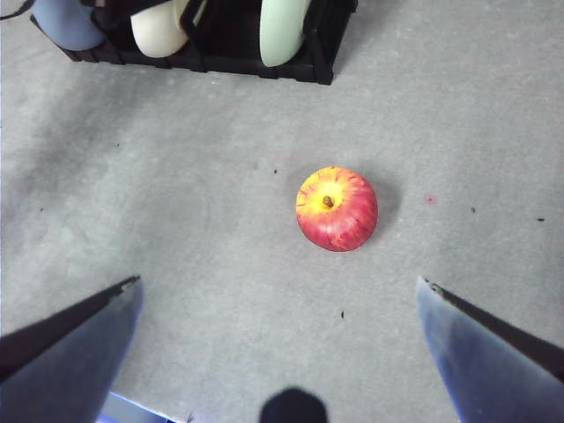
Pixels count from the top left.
**In which direction and by how much should the end effector translate sideways to align with the apple?**
Right 0.040 m

**The apple: how far in front of the fingers, along the direction the hand points?**
0.197 m

